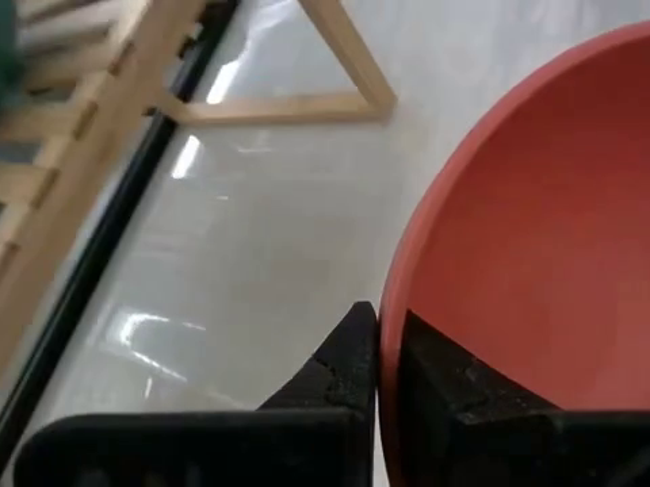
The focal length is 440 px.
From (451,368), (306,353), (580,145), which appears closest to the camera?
(451,368)

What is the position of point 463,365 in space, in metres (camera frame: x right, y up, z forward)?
(0.023, -0.020, 0.071)

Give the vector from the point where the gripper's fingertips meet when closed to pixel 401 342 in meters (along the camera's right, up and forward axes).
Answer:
(0.001, 0.001, -0.026)

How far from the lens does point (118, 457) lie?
0.119 ft

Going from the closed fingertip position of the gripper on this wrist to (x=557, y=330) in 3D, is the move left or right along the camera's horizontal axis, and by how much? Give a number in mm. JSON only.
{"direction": "right", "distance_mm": 56}

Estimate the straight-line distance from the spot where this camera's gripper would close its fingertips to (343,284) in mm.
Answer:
179

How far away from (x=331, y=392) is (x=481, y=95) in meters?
0.29

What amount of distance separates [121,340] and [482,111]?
343 millimetres

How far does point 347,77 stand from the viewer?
0.38 meters

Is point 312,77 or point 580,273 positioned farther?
point 312,77

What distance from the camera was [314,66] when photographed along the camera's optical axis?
1.366 ft

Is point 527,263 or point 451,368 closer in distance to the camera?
point 451,368

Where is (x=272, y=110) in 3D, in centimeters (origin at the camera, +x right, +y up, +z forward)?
(-4.8, 12.4, 41.0)

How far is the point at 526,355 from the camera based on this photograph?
0.12 m

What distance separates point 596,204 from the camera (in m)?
0.12

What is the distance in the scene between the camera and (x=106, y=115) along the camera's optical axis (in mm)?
164

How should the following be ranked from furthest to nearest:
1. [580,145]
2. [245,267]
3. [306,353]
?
1. [245,267]
2. [306,353]
3. [580,145]

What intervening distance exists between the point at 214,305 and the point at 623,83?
0.981ft

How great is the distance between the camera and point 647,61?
100mm

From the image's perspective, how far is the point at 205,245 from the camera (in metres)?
0.38

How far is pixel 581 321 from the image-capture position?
130 millimetres

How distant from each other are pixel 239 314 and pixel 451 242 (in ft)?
0.79

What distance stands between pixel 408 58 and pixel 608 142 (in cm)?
26.8

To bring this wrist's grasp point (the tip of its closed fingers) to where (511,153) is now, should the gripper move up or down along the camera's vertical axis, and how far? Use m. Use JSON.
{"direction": "up", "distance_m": 0.043}

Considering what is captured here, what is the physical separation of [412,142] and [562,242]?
19.9 centimetres

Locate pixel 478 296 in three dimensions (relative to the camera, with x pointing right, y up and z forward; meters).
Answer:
(0.042, -0.015, 0.119)

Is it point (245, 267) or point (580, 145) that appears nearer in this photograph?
point (580, 145)
